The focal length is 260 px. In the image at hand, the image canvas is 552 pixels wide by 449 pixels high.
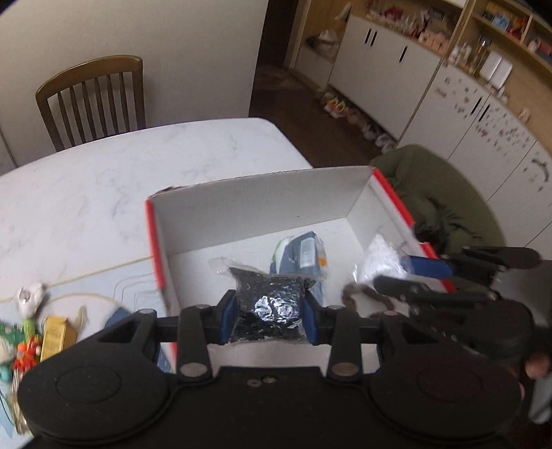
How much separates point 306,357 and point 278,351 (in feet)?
0.108

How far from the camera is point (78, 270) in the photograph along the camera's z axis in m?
0.269

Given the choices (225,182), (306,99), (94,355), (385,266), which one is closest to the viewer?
(94,355)

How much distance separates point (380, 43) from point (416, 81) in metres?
0.472

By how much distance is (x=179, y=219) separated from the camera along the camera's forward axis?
0.263m

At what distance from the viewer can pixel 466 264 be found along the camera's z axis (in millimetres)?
171

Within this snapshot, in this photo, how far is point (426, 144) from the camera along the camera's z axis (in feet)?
5.032

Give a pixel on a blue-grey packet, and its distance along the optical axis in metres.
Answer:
(304,250), 0.273 metres

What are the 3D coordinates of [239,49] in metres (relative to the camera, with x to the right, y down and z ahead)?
(-0.146, -0.854, 0.946)

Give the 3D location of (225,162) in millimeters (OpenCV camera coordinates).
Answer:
(-79, -125, 423)

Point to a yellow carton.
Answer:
(57, 337)

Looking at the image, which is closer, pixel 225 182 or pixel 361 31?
pixel 225 182

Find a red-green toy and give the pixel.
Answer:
(26, 347)

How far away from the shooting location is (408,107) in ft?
5.078

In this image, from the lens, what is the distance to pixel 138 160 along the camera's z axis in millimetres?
393

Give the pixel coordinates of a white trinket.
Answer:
(29,297)

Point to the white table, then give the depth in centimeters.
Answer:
[104,180], 35.7 centimeters

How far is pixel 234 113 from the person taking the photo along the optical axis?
1.257 metres

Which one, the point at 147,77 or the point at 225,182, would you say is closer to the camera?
the point at 225,182

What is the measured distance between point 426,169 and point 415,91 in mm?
1374

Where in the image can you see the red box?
(242, 212)

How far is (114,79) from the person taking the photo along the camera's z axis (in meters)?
0.728

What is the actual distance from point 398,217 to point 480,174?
5.108 ft
